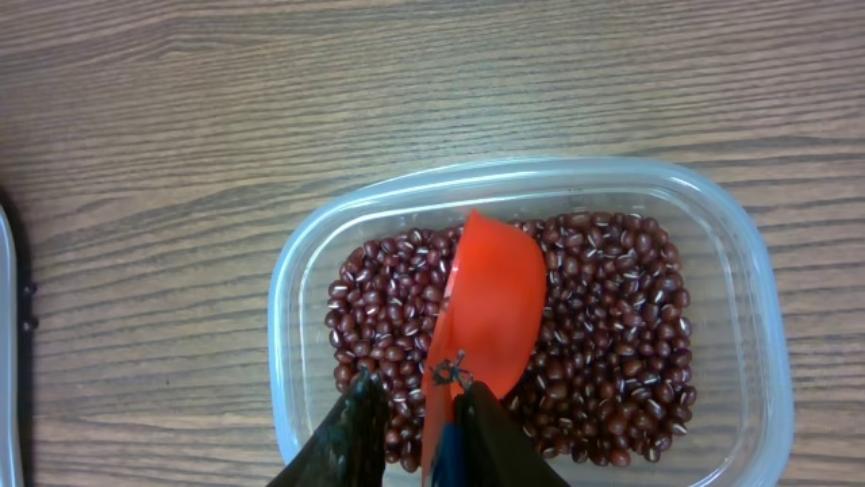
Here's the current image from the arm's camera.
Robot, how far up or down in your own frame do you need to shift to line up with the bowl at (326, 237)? About 9 mm up.
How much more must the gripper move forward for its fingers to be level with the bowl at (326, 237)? About 67 mm, forward only.
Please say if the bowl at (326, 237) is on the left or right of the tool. Left for the bowl at (326, 237).
